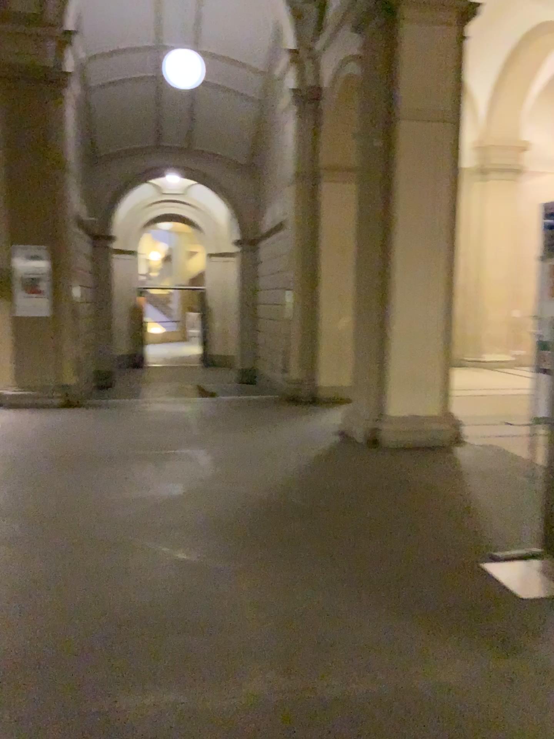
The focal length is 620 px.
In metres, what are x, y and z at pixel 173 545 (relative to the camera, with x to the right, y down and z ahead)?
(-0.58, 1.05, 3.51)

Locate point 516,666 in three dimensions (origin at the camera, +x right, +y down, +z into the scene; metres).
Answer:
(0.94, 1.19, 2.40)

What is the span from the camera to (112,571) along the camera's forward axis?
124 inches

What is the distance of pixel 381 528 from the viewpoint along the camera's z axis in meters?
3.82

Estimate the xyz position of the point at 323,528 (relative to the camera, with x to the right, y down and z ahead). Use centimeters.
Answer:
(29, 103, 382)

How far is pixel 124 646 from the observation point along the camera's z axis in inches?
98.0

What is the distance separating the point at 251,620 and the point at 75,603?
2.70 ft

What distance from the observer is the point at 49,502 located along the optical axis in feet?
13.8

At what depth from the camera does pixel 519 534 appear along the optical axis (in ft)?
12.4

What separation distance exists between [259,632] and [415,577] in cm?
96

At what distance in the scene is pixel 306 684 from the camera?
89.4 inches

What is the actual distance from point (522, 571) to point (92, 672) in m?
2.05

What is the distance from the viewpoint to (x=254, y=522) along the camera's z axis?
12.8ft

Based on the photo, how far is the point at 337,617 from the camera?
2.74 metres

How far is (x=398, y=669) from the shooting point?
237cm
